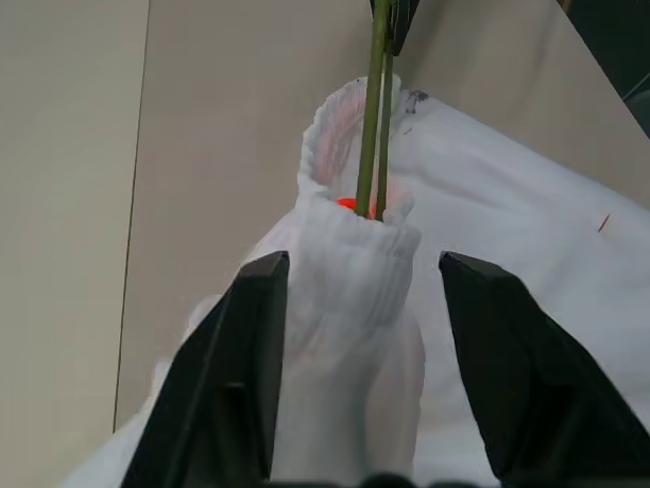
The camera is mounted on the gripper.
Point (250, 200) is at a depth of 0.30 metres.
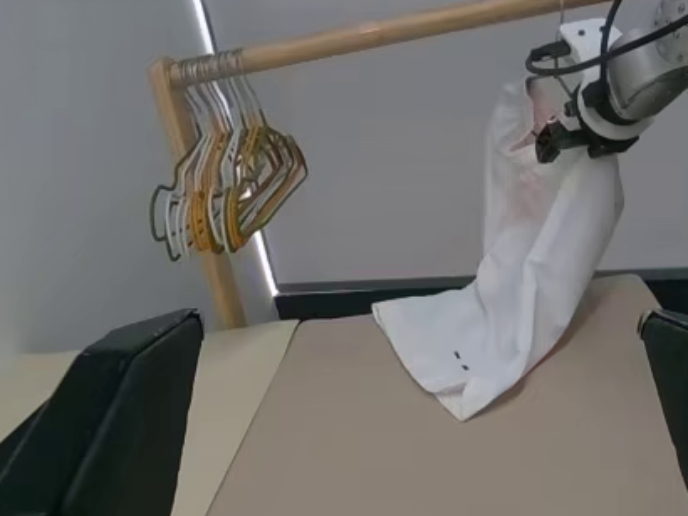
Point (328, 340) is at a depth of 0.71 metres.
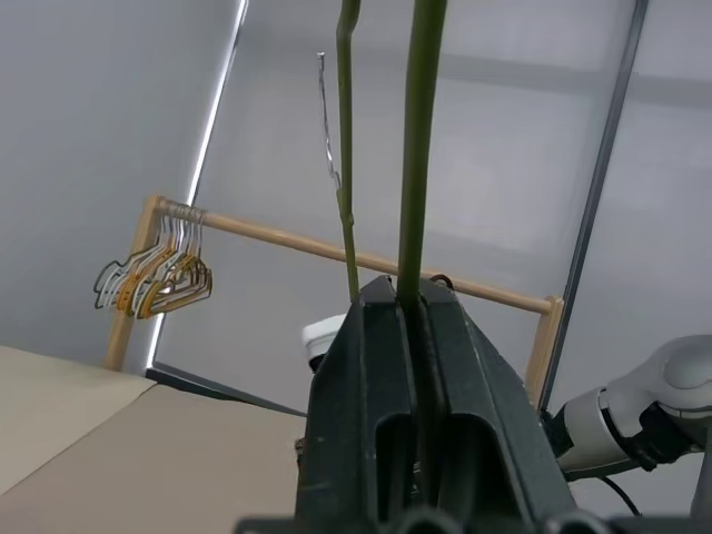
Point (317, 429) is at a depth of 0.06 metres.
